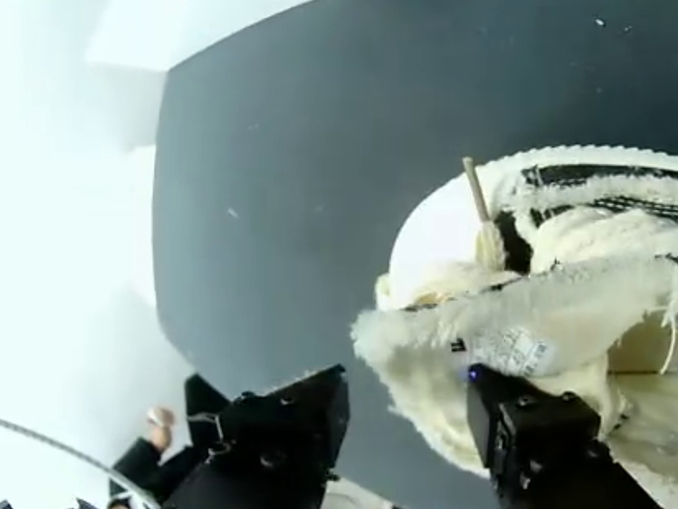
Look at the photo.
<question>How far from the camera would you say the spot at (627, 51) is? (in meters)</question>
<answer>0.094 m</answer>
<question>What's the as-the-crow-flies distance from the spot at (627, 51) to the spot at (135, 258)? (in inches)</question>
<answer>51.1 in</answer>
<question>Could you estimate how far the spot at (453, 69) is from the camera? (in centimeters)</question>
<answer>15.3 cm</answer>
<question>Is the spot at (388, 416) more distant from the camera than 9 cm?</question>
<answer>yes</answer>
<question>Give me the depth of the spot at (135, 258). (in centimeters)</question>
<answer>107.2 cm</answer>
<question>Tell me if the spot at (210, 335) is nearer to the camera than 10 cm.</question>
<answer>no</answer>
